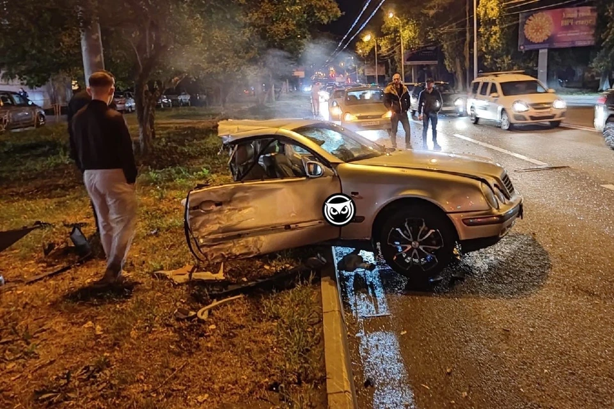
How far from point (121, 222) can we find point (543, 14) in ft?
133

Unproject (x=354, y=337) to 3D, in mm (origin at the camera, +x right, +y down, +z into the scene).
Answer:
(392, 1106, 4664)

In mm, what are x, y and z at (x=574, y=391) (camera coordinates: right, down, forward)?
(1742, 1217, 3643)

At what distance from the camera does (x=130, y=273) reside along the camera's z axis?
5953 millimetres

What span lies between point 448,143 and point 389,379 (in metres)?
12.8

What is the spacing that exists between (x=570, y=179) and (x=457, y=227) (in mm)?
5729

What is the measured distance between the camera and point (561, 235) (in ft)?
22.2

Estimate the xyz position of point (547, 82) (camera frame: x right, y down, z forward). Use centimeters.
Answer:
(1993, -1009, 4634)

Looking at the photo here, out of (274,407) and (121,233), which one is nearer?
(274,407)

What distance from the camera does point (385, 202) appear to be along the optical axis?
551cm

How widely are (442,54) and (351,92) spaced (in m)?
41.8

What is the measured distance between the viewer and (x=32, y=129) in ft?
87.7

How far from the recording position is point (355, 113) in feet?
55.8

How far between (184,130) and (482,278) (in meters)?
20.9

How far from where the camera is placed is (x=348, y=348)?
4.40 meters

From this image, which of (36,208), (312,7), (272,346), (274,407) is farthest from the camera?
(312,7)

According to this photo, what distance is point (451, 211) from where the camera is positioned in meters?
5.30

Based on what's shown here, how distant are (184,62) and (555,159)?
12.0 metres

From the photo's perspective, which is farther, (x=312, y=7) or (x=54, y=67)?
(x=312, y=7)

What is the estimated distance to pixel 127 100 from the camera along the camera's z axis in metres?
47.1

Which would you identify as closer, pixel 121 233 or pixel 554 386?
pixel 554 386

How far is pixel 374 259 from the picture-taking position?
643 centimetres

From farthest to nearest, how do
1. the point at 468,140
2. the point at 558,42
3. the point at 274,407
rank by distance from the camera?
the point at 558,42, the point at 468,140, the point at 274,407
